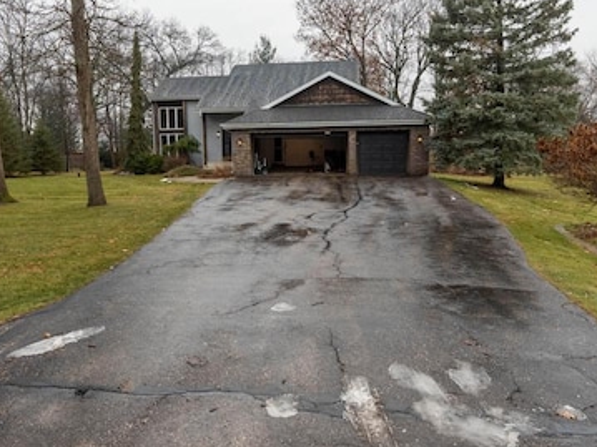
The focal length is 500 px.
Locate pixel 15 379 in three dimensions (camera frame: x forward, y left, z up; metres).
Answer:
(3.82, 2.24, -1.23)

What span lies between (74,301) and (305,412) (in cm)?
361

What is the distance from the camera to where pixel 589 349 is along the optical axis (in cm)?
488

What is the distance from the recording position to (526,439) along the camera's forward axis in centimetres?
328

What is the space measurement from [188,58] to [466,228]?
41343 mm

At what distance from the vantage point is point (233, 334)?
4820mm

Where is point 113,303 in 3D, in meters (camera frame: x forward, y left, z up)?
(5.73, 2.19, -0.93)

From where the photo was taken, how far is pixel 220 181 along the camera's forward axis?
2043 centimetres

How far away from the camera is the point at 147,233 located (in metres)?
9.82

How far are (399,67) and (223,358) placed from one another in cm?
3919

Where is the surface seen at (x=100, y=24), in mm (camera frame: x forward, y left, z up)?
(13673, 5709, 5743)

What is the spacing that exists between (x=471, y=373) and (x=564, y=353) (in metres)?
1.17

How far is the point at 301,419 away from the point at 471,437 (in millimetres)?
1071

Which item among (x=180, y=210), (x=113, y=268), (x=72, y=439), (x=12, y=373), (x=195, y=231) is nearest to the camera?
(x=72, y=439)

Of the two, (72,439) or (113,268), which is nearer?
(72,439)

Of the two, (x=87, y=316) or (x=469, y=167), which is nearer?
(x=87, y=316)

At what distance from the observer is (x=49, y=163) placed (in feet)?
107

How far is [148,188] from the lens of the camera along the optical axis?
1893cm

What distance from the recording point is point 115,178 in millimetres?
24689

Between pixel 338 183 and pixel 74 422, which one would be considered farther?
pixel 338 183

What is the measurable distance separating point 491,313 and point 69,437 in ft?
14.8

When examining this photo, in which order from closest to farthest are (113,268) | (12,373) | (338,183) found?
(12,373), (113,268), (338,183)

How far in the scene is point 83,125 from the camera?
13366 mm
